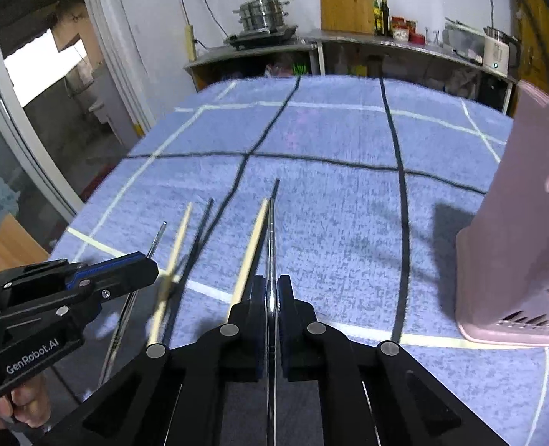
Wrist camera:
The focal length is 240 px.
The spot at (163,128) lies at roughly 37cm from the camera.
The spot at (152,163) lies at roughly 29cm from the camera.
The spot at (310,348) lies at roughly 7cm from the camera.
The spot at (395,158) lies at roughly 22cm from the camera.
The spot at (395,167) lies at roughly 21cm from the camera.
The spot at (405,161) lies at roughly 21cm from the camera.
